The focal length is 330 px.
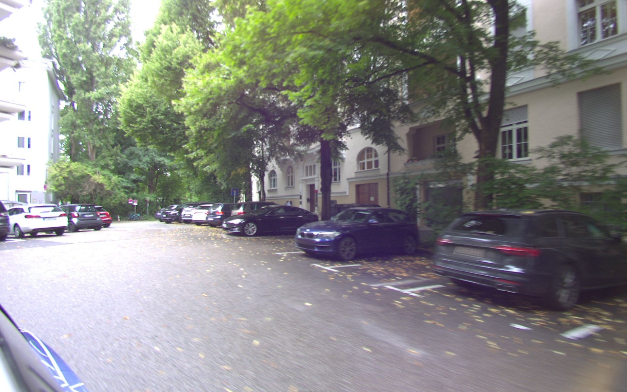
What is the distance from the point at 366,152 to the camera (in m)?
23.6

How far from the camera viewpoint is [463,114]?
398 inches

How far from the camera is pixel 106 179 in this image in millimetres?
37999

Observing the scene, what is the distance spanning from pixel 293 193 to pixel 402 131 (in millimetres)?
14636

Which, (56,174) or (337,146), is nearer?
(337,146)

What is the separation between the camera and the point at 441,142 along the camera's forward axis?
2055cm

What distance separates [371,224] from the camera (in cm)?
895

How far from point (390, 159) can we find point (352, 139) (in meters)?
4.25

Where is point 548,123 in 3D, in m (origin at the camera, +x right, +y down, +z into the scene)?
(9.95, -2.87, 13.51)

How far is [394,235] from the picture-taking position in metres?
9.47

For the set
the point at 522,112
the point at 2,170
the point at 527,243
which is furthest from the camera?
the point at 2,170

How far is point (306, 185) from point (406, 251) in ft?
69.4

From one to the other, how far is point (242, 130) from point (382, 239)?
633 centimetres

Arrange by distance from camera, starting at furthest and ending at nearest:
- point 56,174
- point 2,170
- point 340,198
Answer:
point 56,174, point 340,198, point 2,170

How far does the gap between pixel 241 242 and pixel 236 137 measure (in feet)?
13.0

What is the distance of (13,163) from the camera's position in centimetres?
1680

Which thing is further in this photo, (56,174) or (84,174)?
(84,174)

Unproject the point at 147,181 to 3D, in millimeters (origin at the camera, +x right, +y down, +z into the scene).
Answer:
(-22188, -1829, 44939)

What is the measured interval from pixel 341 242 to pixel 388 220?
9.45ft

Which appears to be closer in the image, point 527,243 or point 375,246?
point 527,243

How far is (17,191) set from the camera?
33225 millimetres

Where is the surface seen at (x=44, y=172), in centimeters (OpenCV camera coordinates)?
(-2788, -225, 3443)

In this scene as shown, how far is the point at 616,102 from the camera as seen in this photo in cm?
1183
